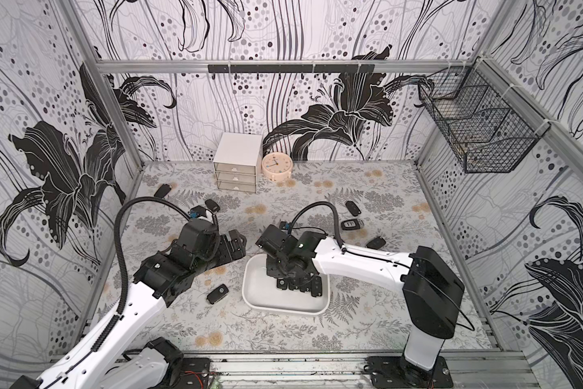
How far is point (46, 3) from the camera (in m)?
0.750
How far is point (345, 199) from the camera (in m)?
1.121
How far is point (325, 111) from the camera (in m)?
1.097
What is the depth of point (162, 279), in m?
0.506
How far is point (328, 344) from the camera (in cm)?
80.0
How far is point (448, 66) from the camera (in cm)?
92.9
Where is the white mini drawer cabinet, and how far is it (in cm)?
(237, 161), 104.1 cm
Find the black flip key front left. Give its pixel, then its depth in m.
(216, 294), 0.882 m
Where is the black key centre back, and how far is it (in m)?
(211, 204), 1.093 m
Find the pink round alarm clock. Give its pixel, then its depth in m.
(276, 167), 1.187 m
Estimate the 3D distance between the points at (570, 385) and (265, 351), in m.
0.688
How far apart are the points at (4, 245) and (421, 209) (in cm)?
121.9
